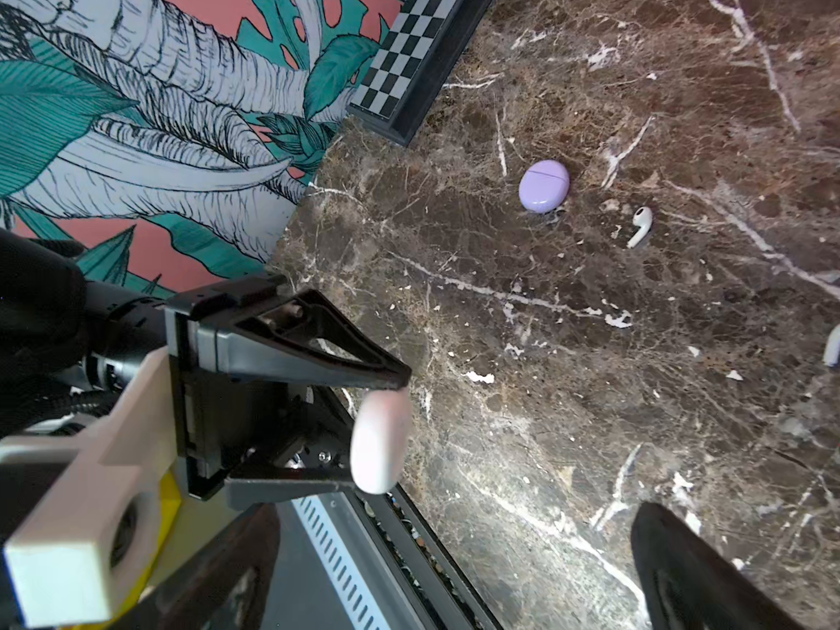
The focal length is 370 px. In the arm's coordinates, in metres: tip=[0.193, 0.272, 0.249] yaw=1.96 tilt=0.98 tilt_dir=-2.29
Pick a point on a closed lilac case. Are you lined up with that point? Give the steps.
Closed lilac case: at (543, 185)
Spot straight below the gripper: (620, 483)
Gap right in the image: about -0.026 m
Gap up in the image: about 0.248 m
Image right, in the arm's axes = (cos(yaw), sin(yaw)) = (cos(1.96), sin(1.96)) = (-0.379, 0.925)
Image up, in the arm's axes = (-sin(yaw), cos(yaw)) = (-0.925, -0.379)
Move = gap right * image right + gap up * image up = -0.026 * (-0.379, 0.925) + 0.248 * (-0.925, -0.379) = (-0.220, -0.118) m
Goal = tip + move = (0.193, 0.272) + (-0.220, -0.118) = (-0.027, 0.154) m
Distance to move = sqrt((-0.220)^2 + (-0.118)^2) = 0.250 m
Lined up (within 0.02 m)? 0.250 >= 0.02, so no
